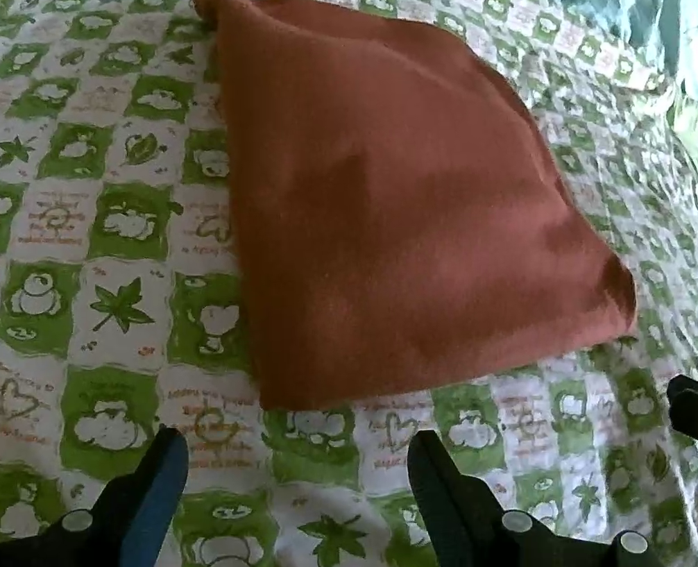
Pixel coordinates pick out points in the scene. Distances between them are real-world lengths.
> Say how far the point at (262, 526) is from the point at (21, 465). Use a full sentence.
The estimated distance from the point at (21, 465) to the point at (262, 526) is 95 mm.
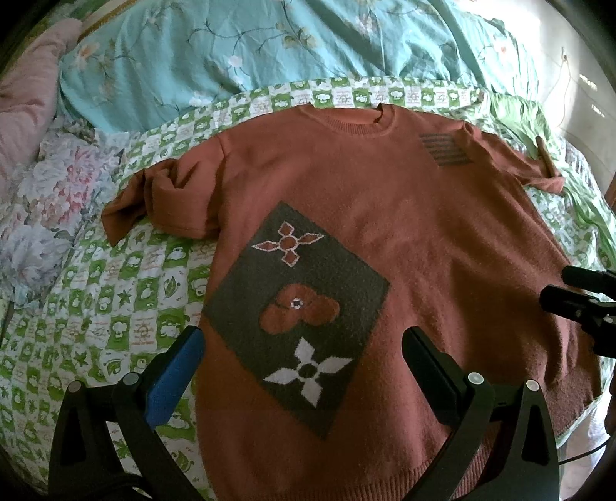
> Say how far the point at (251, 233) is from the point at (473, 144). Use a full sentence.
The estimated distance from the point at (473, 144) to the point at (251, 233) is 405 mm.
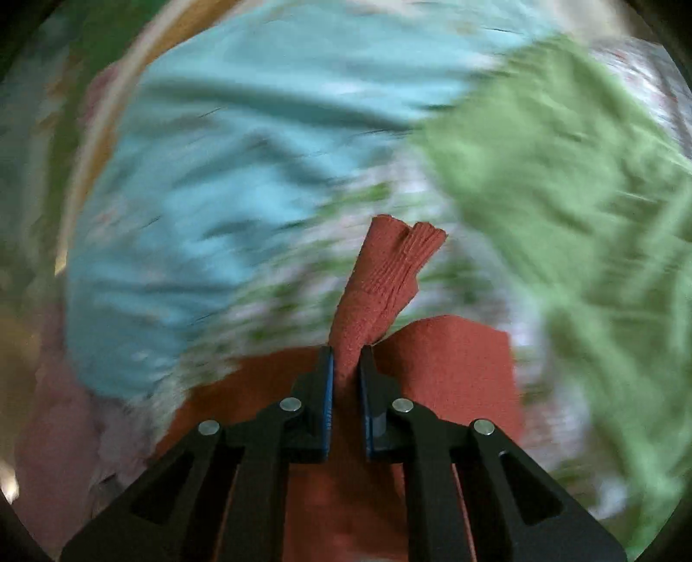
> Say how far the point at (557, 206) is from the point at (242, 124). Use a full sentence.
The estimated distance from the point at (242, 124) to the point at (557, 206) is 354 mm.
